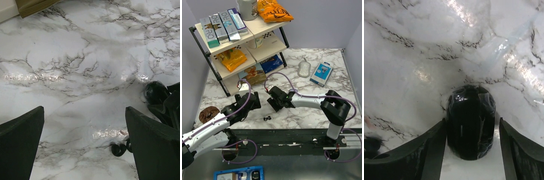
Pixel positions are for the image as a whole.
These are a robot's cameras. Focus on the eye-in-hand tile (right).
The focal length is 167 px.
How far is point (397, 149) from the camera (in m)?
0.084
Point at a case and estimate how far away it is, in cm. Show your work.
Location: (471, 137)
Edges: (468, 160), (472, 85)
Span in pixels = sqrt((472 - 468)^2 + (160 - 85)^2) = 75 px
Physical span: about 6.2 cm
Distance = focal length * physical span / span in pixels = 167 * 6.2 / 75 = 13.8 cm
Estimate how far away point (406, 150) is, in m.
0.082
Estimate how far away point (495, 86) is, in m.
0.144
